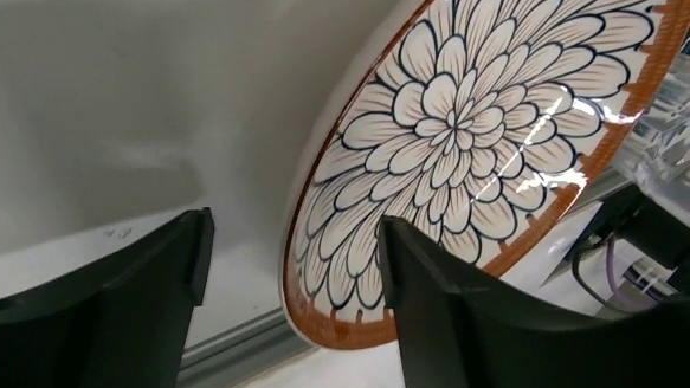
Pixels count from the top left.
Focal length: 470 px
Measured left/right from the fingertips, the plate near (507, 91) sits 9.8 cm to the right.
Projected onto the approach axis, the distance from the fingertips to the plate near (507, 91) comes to 8.7 cm.
